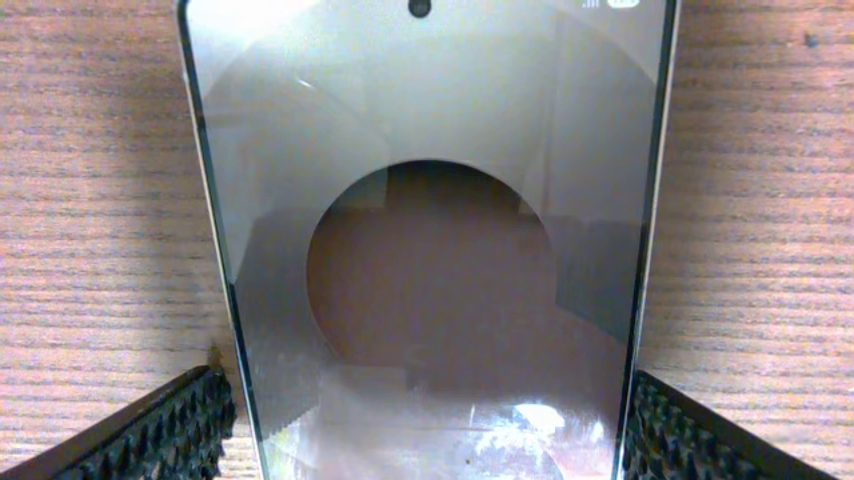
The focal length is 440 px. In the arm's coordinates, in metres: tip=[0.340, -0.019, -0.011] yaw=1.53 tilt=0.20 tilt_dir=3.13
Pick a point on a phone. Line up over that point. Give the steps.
Phone: pixel (431, 131)
Spot straight below the gripper: (426, 393)
Offset right in the image ≈ 0.001 m
Offset up in the image ≈ 0.056 m
Image right, in the arm's axes = (cos(yaw), sin(yaw)) = (cos(1.53), sin(1.53)) = (0.041, 0.999)
Image up, in the arm's axes = (-sin(yaw), cos(yaw)) = (-0.999, 0.041)
Move = offset right × image right + offset up × image up = 0.001 × (0.041, 0.999) + 0.056 × (-0.999, 0.041) = (-0.056, 0.003) m
New position = tip + move = (0.340, -0.019) + (-0.056, 0.003) = (0.284, -0.016) m
Length of the move = √((-0.056)² + 0.003²) = 0.056 m
Lined up before moving (within 0.02 m)? 0.056 ≥ 0.02, so no
